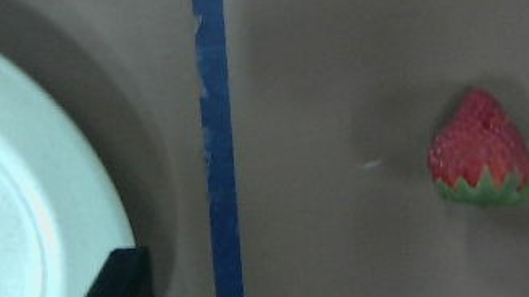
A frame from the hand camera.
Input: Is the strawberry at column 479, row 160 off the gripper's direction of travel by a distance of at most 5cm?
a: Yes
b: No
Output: a: Yes
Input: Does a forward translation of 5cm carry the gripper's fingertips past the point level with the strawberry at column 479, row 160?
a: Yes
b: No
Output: b: No
